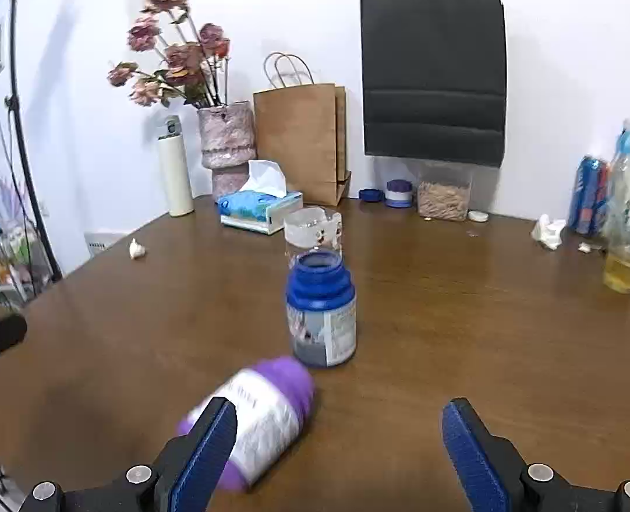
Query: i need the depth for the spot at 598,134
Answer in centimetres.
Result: Around 52.9cm.
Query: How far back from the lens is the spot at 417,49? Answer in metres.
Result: The spot at 417,49 sits about 0.521m away.
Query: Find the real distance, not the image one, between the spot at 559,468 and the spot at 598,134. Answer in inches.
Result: Just about 26.1in.
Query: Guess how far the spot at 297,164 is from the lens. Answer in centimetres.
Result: 76.3cm from the camera.
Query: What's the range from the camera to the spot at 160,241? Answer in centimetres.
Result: About 65.7cm.
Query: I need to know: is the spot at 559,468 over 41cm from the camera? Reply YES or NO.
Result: NO
